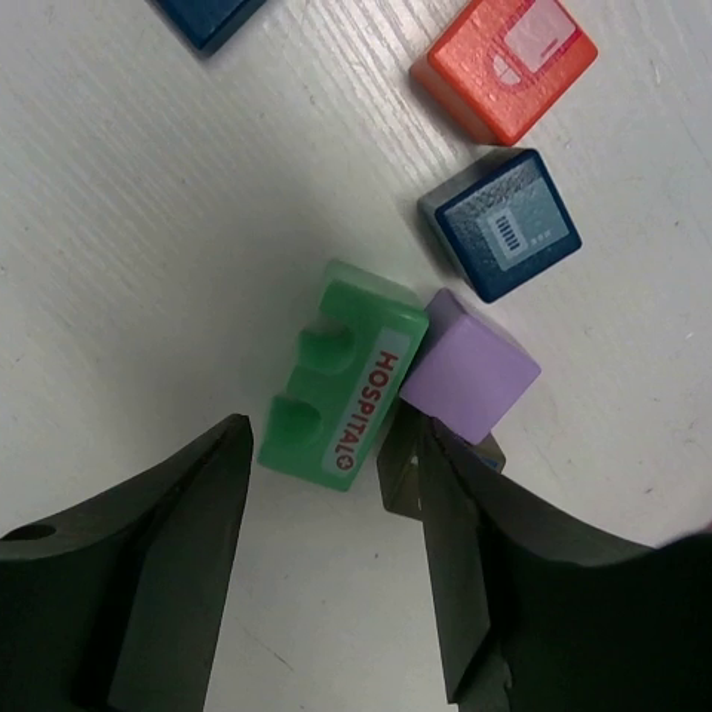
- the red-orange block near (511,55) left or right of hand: Right
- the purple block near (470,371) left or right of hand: Right
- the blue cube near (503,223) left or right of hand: Right
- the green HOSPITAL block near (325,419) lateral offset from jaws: 0.3 centimeters left
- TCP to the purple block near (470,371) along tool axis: 2.0 centimeters
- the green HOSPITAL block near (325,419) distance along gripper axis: 1.1 centimeters
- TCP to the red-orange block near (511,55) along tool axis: 5.8 centimeters
